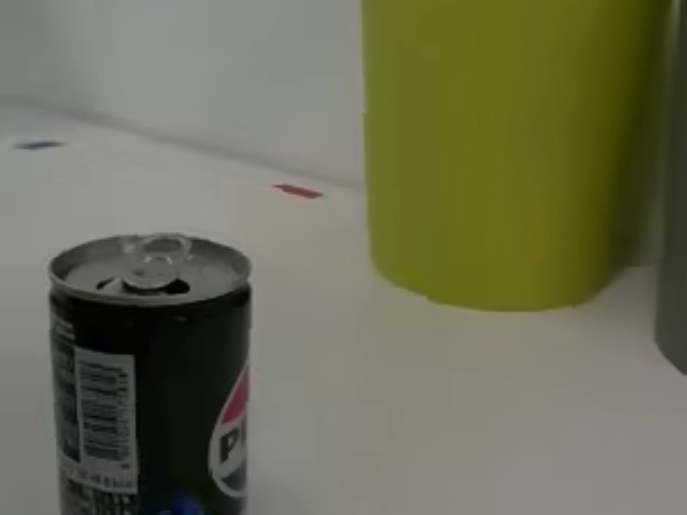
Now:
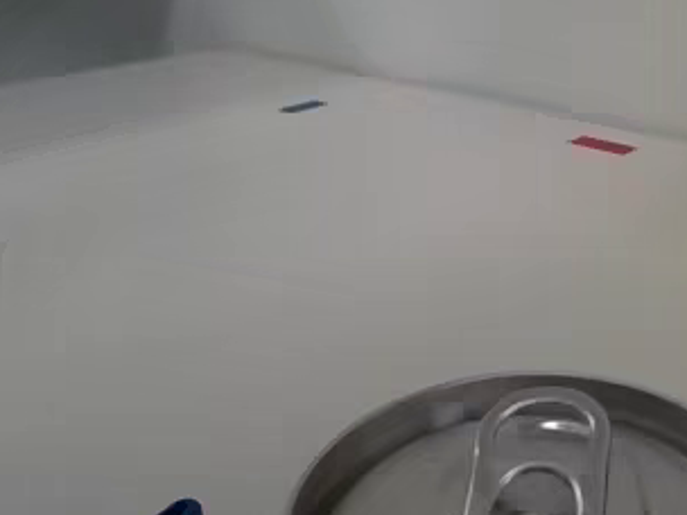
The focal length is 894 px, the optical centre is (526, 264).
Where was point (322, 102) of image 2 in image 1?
[60, 143]
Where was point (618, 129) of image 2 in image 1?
[312, 180]
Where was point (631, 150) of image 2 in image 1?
[319, 195]
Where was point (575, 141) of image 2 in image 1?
[276, 186]
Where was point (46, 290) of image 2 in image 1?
out of view
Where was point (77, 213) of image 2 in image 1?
out of view
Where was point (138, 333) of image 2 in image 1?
out of view
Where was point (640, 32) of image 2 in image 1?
[334, 106]
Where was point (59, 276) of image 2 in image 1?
out of view
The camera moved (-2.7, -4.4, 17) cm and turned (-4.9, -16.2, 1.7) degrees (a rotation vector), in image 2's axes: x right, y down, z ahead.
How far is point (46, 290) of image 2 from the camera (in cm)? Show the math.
Same point in image 1: out of view, so can't triangulate
Depth ≈ 39.1 cm
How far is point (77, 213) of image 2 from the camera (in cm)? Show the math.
Same point in image 1: out of view, so can't triangulate
Depth ≈ 48.0 cm
